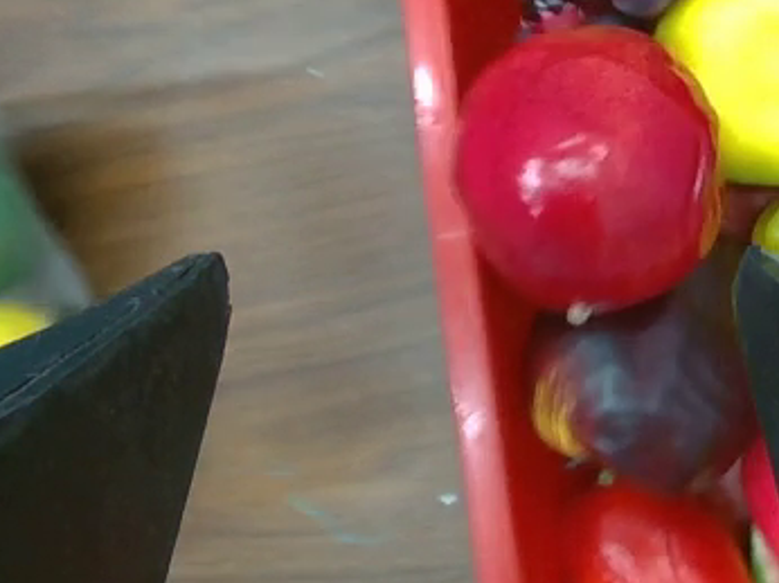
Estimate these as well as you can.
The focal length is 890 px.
Relative to my fingertips, how far to the side is the red fruit?
1. right by 25 mm
2. left by 25 mm
1. right by 25 mm
What is the forward (approach-axis) distance from the jaw tips to the red fruit?
1. 114 mm
2. 53 mm
2. 53 mm
